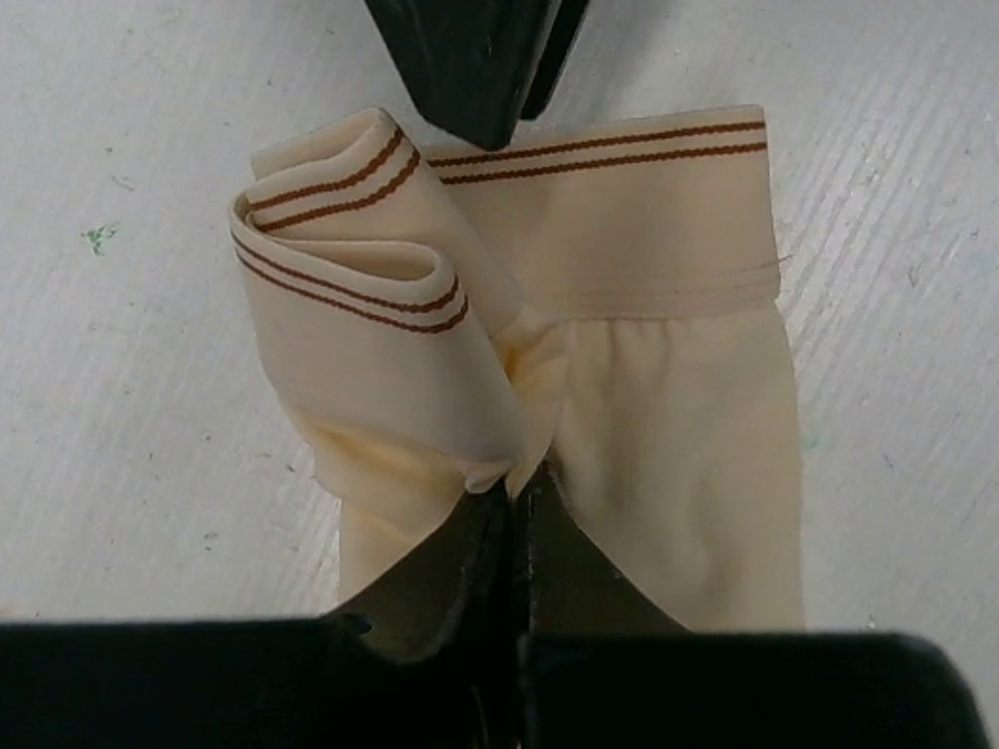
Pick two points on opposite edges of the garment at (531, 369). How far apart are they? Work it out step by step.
Real size ~ 10.3 cm
Edges: (267, 371), (792, 368)
Size in pixels = sqrt((792 - 267)**2 + (371 - 368)**2) = 525 px
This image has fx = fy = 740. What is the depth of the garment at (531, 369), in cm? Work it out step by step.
Distance = focal length * real size / size in pixels = 740 * 10.3 / 525 = 14.5 cm
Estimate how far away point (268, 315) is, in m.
0.133
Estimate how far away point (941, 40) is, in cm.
14.3
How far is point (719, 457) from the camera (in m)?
0.150
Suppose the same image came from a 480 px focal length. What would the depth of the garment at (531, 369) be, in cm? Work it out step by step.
Distance = focal length * real size / size in pixels = 480 * 10.3 / 525 = 9.4 cm
